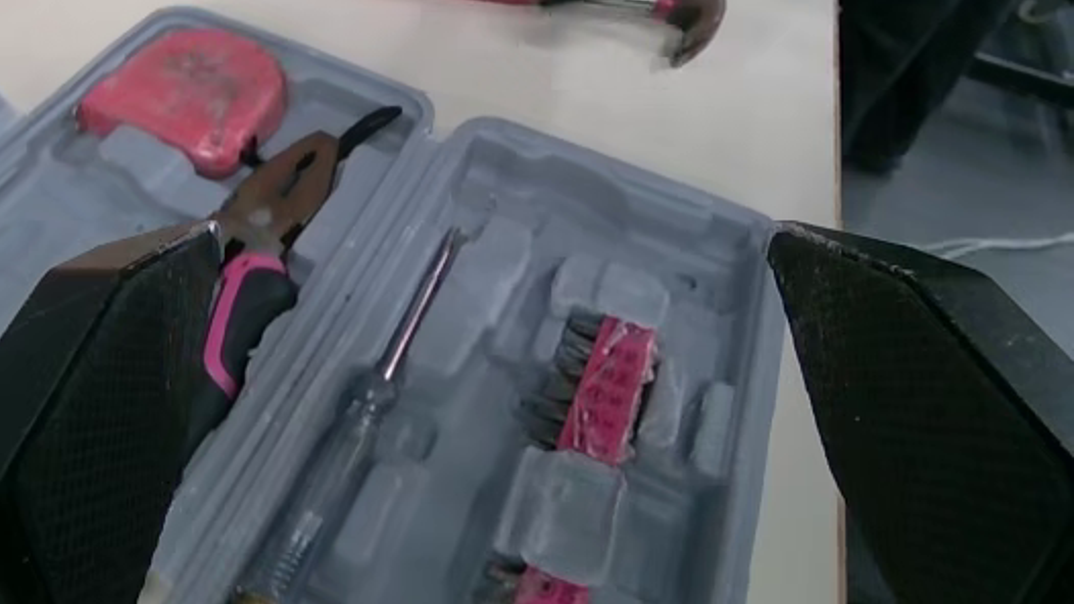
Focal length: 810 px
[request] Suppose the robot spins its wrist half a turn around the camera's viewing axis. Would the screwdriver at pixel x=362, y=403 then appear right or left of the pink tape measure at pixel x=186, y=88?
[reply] left
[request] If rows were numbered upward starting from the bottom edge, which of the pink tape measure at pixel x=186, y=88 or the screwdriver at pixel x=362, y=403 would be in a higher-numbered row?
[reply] the pink tape measure
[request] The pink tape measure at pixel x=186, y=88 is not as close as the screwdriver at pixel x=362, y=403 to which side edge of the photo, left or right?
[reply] right
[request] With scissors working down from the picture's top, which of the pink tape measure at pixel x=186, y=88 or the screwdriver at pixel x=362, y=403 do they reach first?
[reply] the pink tape measure
